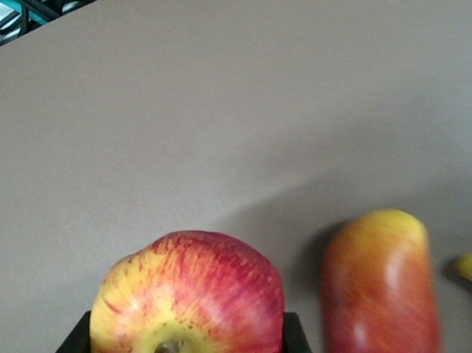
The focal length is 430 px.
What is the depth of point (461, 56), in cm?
28.1
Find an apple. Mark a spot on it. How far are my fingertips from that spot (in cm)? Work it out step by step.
Where the fingertips would meet: pixel (190, 345), depth ≈ 16.4 cm
Apple: pixel (187, 311), depth ≈ 12.4 cm
Ahead = object depth - fingertip depth = 12.4 - 16.4 = -4.0 cm
Right of the fingertips ≈ 0.2 cm
Down from the fingertips ≈ -2.5 cm
Total distance = sqrt(ahead^2 + right^2 + down^2) = sqrt((-4.0)^2 + 0.2^2 + (-2.5)^2) = 4.7 cm
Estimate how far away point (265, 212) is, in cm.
29.2
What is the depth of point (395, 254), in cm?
23.6
